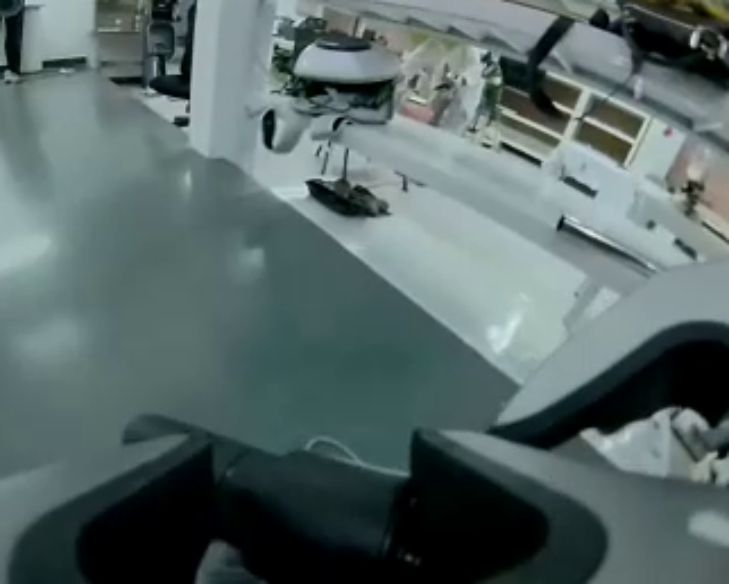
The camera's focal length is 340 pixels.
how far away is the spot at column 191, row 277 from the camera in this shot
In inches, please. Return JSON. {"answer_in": 29.4}
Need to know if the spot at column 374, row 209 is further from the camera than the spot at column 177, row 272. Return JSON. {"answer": true}
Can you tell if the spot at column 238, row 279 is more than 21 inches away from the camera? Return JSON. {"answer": true}
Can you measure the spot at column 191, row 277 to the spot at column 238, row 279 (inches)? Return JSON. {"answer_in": 4.6}
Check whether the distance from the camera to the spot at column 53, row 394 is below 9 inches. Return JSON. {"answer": false}
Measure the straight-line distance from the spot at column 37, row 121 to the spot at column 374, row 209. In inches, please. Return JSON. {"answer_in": 77.4}
